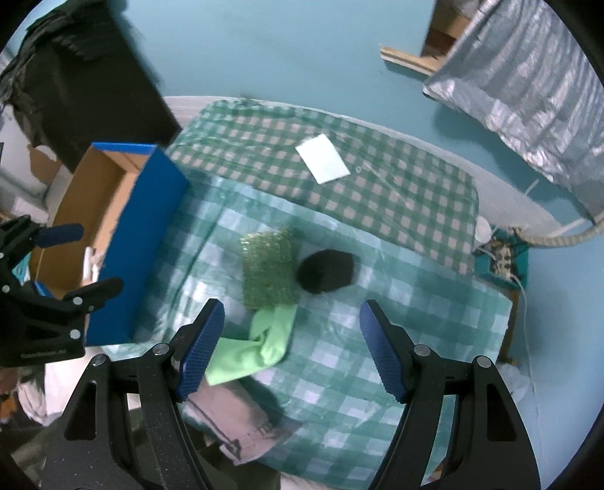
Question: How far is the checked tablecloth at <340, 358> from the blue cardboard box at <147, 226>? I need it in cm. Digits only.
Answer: 33.4

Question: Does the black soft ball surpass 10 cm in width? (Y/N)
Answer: N

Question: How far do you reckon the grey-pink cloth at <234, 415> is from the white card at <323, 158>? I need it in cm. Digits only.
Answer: 73.2

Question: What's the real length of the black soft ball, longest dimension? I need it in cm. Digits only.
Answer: 7.5

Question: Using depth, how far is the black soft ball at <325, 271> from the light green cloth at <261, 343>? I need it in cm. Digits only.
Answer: 12.2

